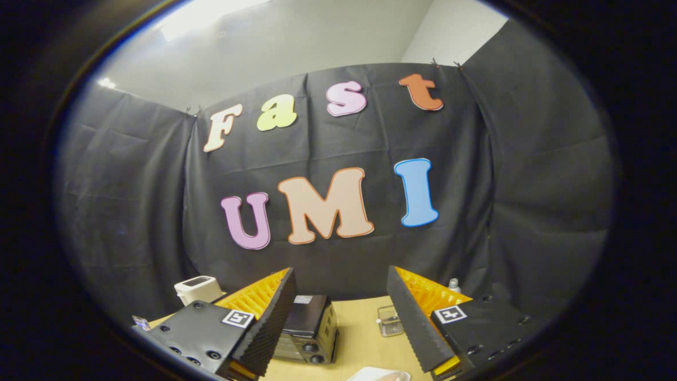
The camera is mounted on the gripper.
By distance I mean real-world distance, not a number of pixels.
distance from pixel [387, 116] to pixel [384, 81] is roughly 26.5 centimeters
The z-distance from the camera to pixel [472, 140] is 66.6 centimeters.
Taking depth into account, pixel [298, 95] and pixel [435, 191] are 84.1 centimeters apart.
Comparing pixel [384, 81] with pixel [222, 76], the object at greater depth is pixel [222, 76].
